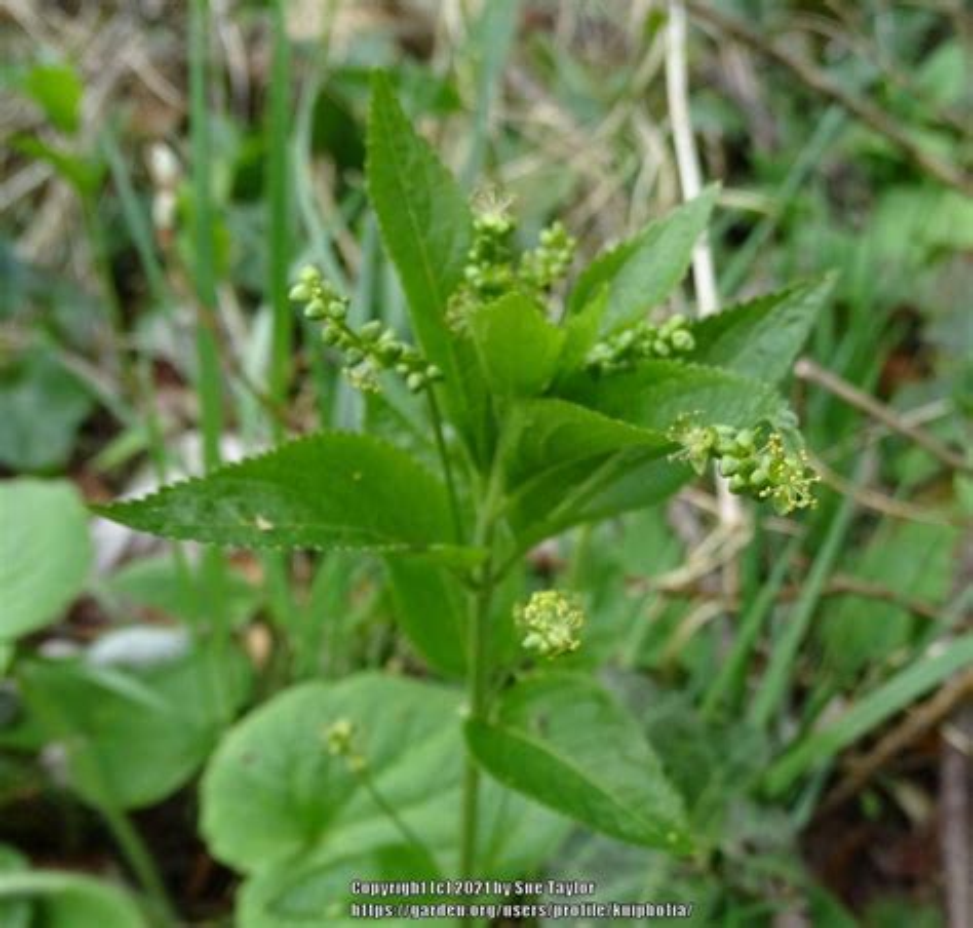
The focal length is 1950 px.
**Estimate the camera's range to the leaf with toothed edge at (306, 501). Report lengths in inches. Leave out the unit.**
14.4

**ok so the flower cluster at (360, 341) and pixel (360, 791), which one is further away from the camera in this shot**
pixel (360, 791)

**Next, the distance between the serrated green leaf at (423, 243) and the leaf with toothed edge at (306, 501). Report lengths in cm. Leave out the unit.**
5.5

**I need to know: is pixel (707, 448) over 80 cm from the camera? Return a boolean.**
False

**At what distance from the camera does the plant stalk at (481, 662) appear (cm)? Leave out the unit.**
40.7

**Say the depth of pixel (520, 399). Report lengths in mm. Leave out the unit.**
370

